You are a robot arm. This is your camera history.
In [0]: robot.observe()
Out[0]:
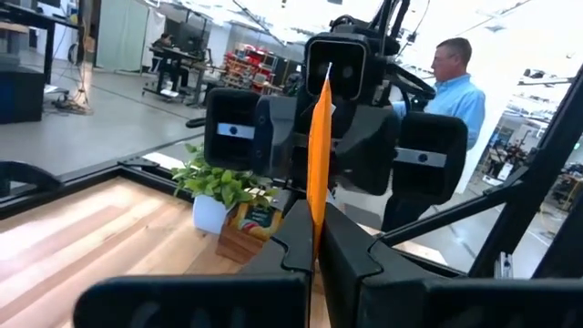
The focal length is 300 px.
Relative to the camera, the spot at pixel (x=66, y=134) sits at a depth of 10ft.
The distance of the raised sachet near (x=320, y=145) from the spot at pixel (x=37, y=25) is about 14ft.
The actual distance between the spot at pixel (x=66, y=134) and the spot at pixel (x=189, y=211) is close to 10ft.
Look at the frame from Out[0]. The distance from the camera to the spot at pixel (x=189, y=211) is 2ft.
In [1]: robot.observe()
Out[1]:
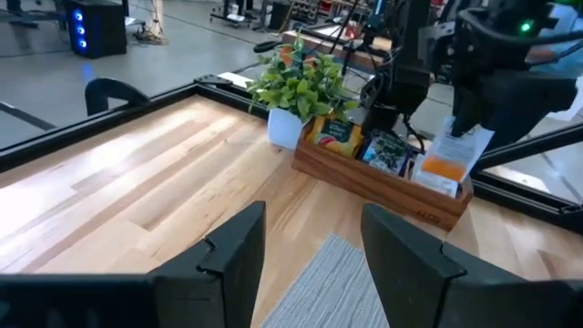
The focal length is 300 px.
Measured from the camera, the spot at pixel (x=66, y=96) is 7ft away.
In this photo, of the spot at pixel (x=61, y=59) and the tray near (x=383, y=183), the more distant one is the spot at pixel (x=61, y=59).
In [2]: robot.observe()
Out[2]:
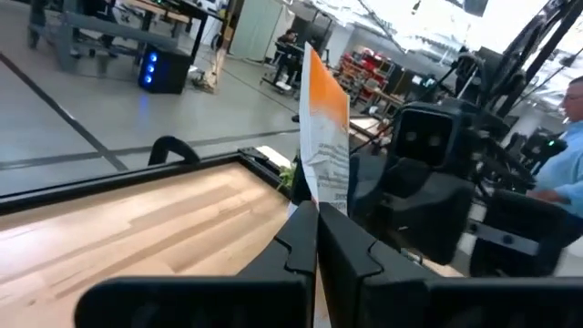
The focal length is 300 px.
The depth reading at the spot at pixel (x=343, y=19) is 17ft.
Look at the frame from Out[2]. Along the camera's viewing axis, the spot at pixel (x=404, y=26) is 16ft out.
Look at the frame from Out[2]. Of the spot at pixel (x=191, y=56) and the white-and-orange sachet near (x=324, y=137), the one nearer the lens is the white-and-orange sachet near (x=324, y=137).
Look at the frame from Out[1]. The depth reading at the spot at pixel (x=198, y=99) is 2ft.
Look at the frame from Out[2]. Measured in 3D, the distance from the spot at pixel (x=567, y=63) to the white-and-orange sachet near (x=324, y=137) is 17ft.
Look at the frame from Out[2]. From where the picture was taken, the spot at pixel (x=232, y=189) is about 2ft away.
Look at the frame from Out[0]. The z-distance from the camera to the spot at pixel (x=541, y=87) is 14ft.
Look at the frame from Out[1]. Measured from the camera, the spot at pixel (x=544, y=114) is 1ft away.
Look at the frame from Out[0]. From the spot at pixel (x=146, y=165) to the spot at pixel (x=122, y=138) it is 10ft.
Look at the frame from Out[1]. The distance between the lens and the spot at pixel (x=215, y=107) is 2ft.
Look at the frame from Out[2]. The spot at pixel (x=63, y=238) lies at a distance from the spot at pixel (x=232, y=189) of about 1ft.
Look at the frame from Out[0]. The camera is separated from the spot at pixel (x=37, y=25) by 10ft.
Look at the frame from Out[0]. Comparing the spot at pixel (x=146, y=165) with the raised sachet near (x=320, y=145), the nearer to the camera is the raised sachet near (x=320, y=145).
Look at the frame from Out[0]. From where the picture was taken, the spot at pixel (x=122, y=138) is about 11ft away.
